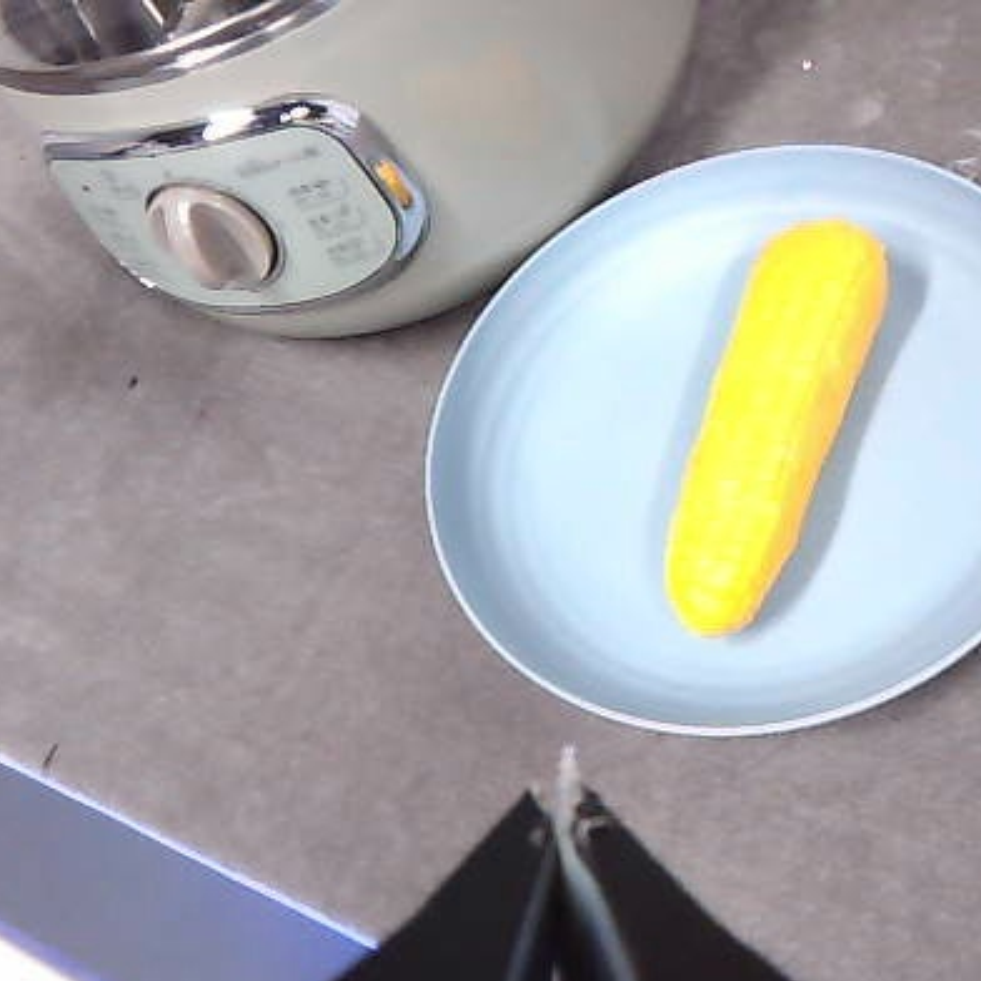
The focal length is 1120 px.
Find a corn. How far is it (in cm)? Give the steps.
Location: (817, 289)
Edges: (696, 630), (842, 220)
Size in pixels = √((842 − 696)² + (630 − 220)²) = 435 px
Physical size ≈ 13.1 cm
Depth = focal length × physical size ÷ size in pixels = 1120 × 13.1 ÷ 435 = 33.7 cm
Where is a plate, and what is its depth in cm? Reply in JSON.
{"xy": [959, 469], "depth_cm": 32.8}
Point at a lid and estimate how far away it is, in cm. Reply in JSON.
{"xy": [26, 43], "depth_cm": 36.9}
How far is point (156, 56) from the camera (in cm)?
30.8
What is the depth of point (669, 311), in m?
0.385
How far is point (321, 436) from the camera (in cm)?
41.9
